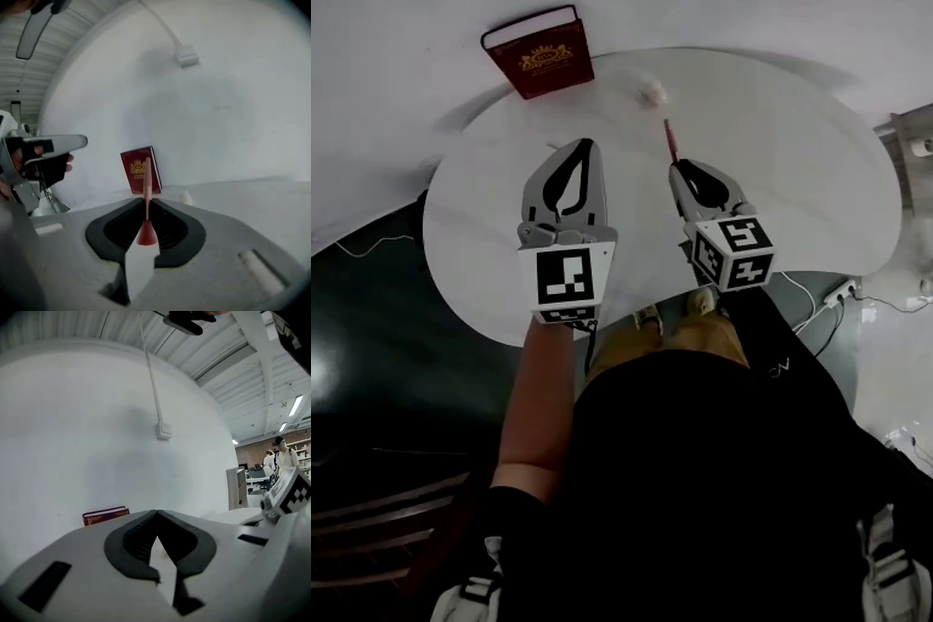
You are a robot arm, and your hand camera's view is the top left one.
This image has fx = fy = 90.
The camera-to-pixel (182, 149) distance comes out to 38.3 centimeters.
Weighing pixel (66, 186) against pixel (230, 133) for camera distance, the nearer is pixel (230, 133).
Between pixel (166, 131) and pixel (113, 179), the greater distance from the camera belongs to pixel (113, 179).
